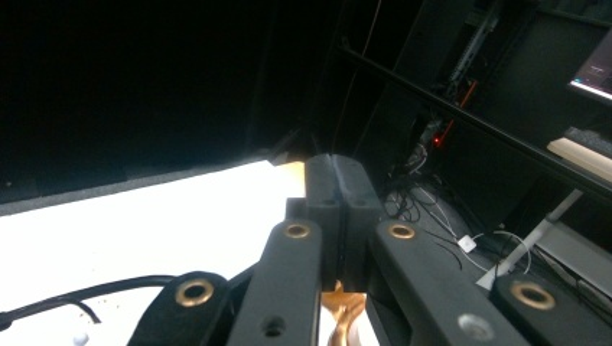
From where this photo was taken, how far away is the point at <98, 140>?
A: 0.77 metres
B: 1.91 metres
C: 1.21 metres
C
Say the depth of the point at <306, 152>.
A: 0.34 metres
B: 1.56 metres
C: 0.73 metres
B
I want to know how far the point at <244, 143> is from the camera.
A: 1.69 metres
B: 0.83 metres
A
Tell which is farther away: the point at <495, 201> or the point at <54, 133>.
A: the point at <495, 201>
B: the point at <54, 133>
A
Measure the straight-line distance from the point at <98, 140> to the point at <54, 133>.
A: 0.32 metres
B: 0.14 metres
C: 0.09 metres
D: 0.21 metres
B
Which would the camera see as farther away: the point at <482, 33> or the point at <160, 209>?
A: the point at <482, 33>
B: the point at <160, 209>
A
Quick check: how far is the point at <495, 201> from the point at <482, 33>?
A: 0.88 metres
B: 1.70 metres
A
